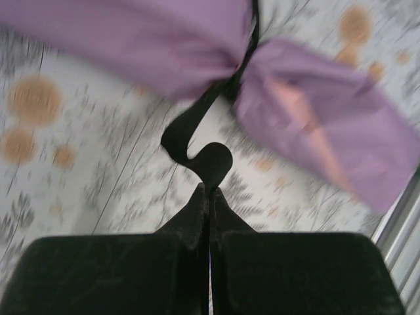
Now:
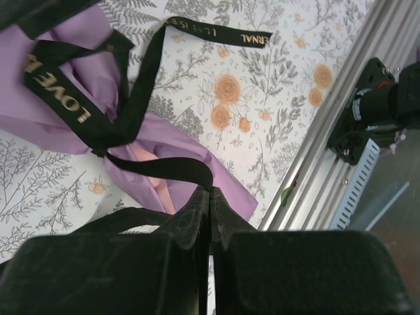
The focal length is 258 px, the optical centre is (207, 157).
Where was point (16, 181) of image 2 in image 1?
[124, 154]
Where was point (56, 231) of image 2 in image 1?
[168, 209]
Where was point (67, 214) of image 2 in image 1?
[179, 189]
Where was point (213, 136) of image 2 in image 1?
hidden
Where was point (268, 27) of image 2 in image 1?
out of view
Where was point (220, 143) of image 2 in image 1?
hidden
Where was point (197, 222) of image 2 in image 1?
on the gripper
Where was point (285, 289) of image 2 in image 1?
on the gripper
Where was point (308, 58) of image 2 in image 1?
out of view
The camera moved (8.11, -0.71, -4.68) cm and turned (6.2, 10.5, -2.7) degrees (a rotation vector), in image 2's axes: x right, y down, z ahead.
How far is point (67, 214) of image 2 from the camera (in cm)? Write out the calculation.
Match in image 1: (179, 189)
Lens distortion: small
Corrected for the turn = (179, 189) rotated by (-6.2, -10.5, 2.7) degrees = (126, 217)
Disparity in x = 126 - 67 = 59 px
Pixels from centre = 126 - 207 = -81 px
Depth = (focal length × move right - pixels from centre × move ahead) / disparity = (258 × 8.11 - (-81) × (-4.68)) / 59 = (2092.38 - 379.08) / 59 = 1713.3 / 59 = 29.0 cm
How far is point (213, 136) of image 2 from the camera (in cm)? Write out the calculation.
Match in image 1: hidden, so can't triangulate
Estimated depth ≈ 35.2 cm
